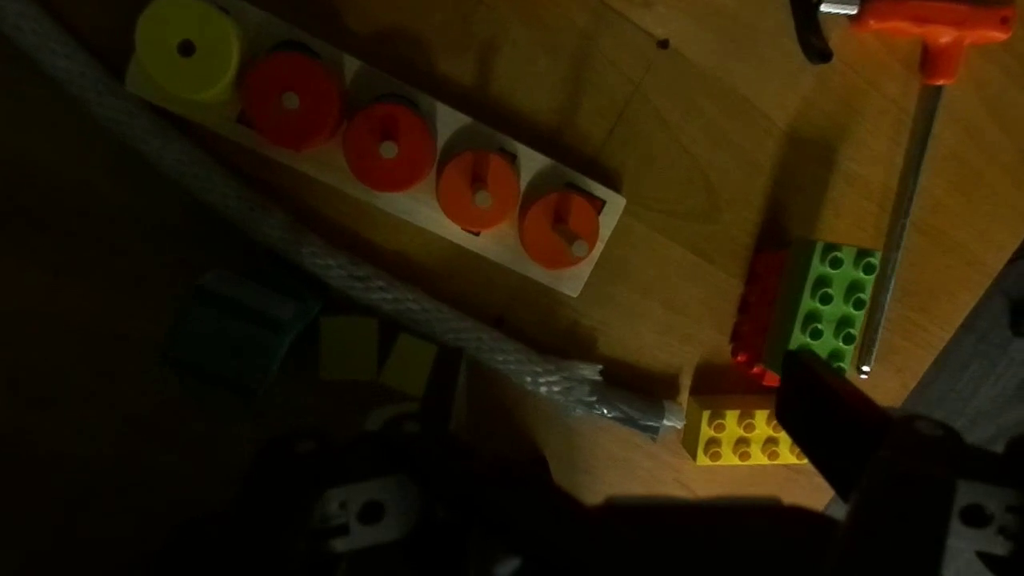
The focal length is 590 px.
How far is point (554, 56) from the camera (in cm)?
26.7
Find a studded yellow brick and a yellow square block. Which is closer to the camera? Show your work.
Studded yellow brick: at (739, 438), depth: about 30.8 cm
Yellow square block: at (350, 349), depth: about 27.9 cm
Comparison: 27.9 < 30.8
Answer: yellow square block
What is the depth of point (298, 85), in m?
0.23
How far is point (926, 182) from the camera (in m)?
0.30
